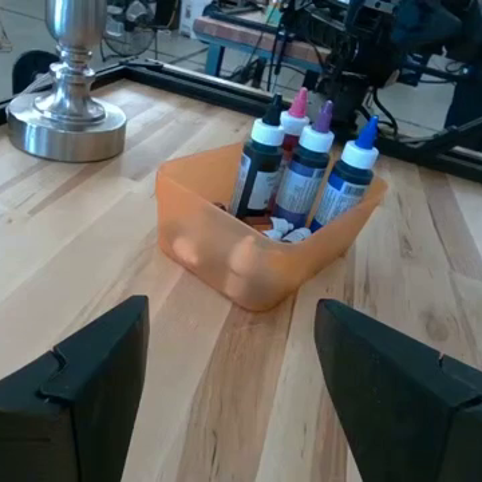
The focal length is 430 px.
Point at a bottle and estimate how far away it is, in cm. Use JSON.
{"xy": [351, 176], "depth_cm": 37.1}
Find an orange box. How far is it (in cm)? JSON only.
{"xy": [256, 268], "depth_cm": 30.3}
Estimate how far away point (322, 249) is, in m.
0.358
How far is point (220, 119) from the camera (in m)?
0.721
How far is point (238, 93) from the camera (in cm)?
78.2
